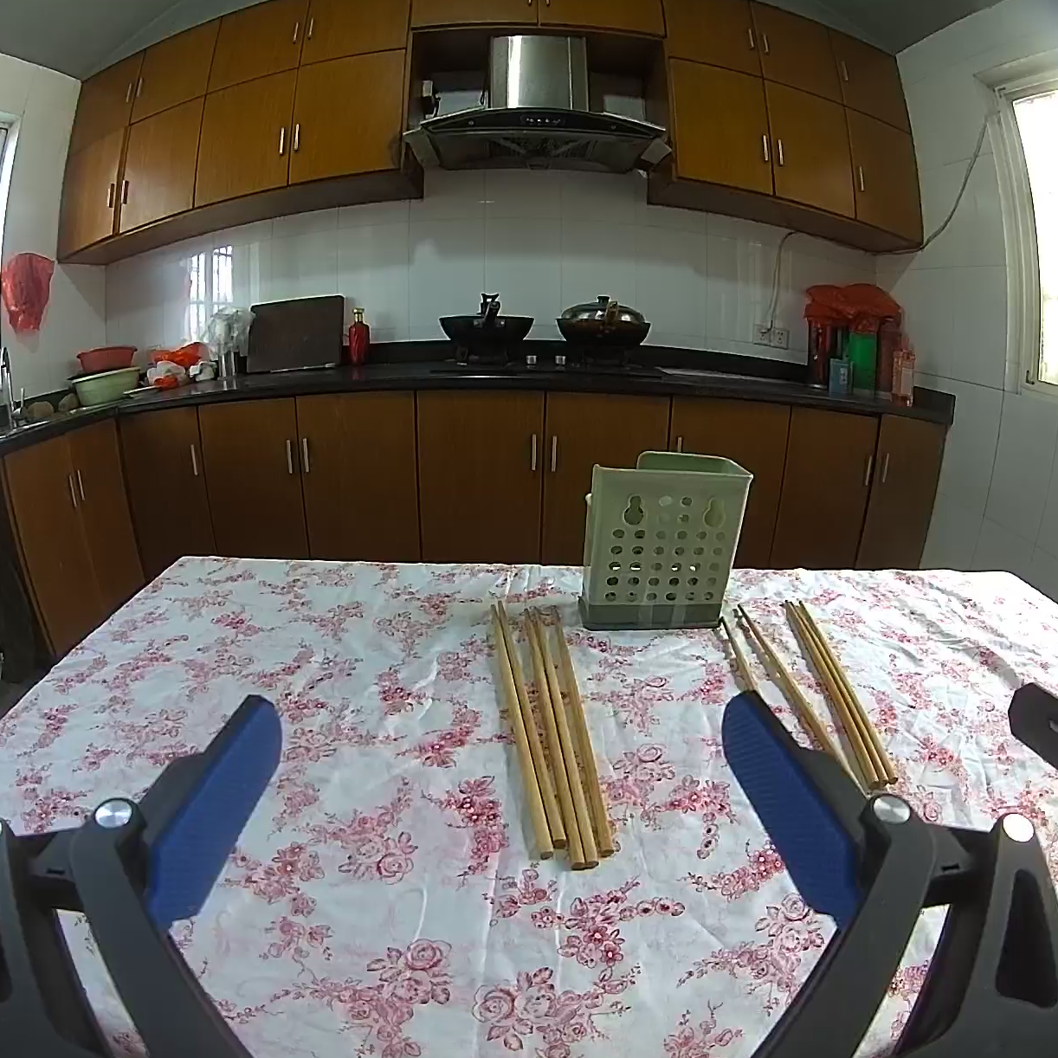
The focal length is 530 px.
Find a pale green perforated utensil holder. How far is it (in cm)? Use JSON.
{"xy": [664, 521], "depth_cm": 40.4}
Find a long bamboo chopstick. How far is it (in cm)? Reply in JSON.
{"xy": [500, 615], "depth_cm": 45.6}
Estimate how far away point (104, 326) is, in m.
1.846
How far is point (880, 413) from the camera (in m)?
1.418
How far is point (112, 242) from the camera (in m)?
1.438
